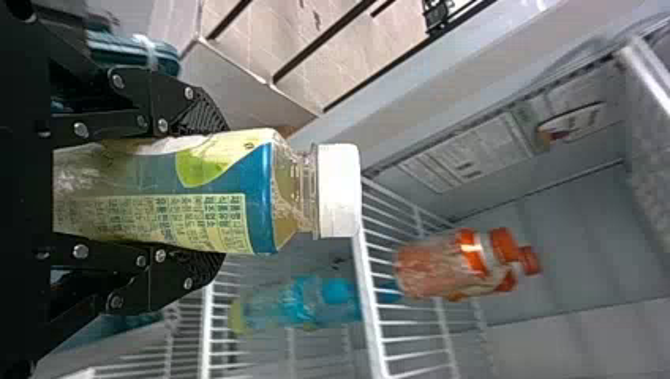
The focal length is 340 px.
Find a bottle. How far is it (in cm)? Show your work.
Position in the image: (222, 193)
Edges: (207, 136), (207, 250)
Size in pixels = 250 - 136 = 114 px
True size ~ 4.5 cm
Depth = focal length * true size / size in pixels = 340 * 4.5 / 114 = 13.4 cm
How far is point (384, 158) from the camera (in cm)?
42.2
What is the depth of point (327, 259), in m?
0.771
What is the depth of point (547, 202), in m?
0.574
